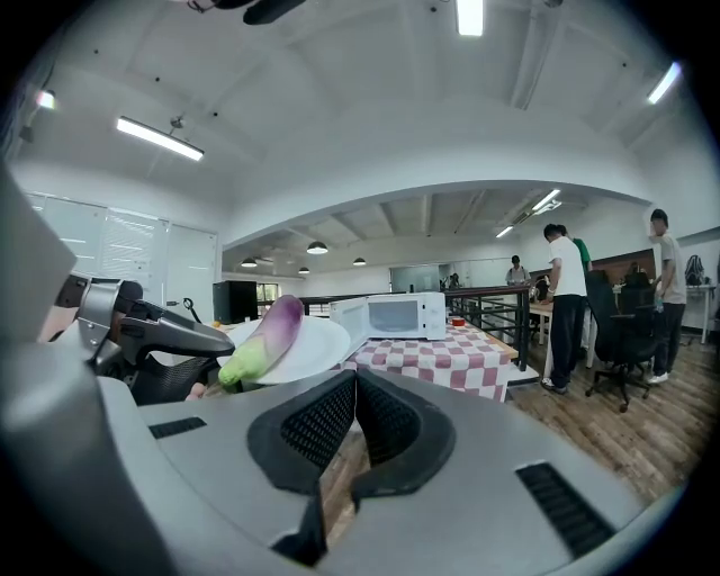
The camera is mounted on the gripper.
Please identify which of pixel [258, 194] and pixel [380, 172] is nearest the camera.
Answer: pixel [380, 172]
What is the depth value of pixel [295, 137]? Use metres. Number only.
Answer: 2.28
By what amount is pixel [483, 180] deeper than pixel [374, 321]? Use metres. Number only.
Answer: 0.44
